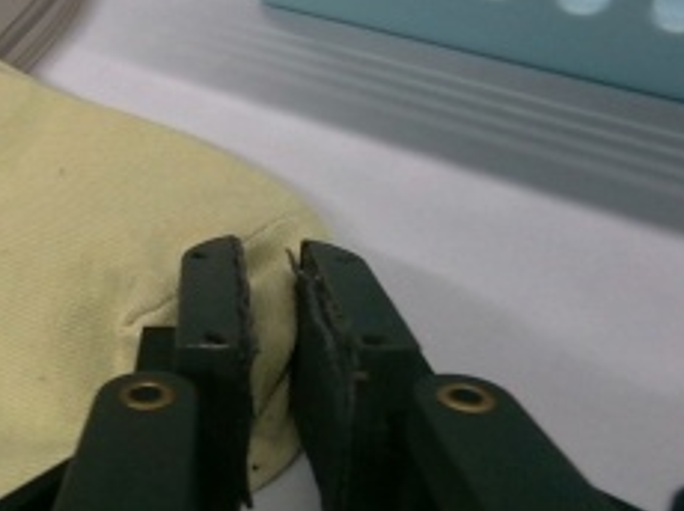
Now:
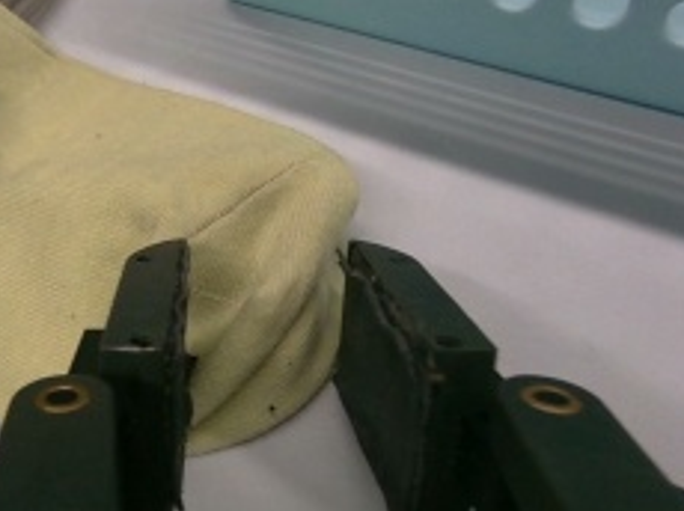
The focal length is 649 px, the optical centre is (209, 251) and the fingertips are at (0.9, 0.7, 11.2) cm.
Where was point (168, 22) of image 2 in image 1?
[199, 29]
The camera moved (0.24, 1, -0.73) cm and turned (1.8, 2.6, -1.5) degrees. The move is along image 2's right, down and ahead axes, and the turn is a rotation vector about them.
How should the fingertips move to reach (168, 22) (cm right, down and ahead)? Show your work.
In image 1: (199, 29)
Lens distortion: small
Corrected for the turn = (199, 29) rotated by (-1.8, -2.6, 1.5) degrees = (175, 51)
Parallax in y = 51 − 22 = 29 px
Pixels from centre = 51 − 251 = -200 px
Depth = (focal length × move down − pixels from centre × move ahead) / parallax = (649 × 1 − (-200) × (-0.73)) / 29 = (649 − 146) / 29 = 503 / 29 = 17.3 cm
Right of the camera = (x − centre x) × depth / focal length = (168 − 209) × 17.3 / 649 = -1.1 cm
Down from the camera = (y − centre y) × depth / focal length = (22 − 251) × 17.3 / 649 = -6.1 cm
Offset = (right, down, depth) − fingertips = (-1.1, -6.1, 17.3) − (0.9, 0.7, 11.2) = (-2.0, -6.8, 6.1) cm
Between the fingers? no
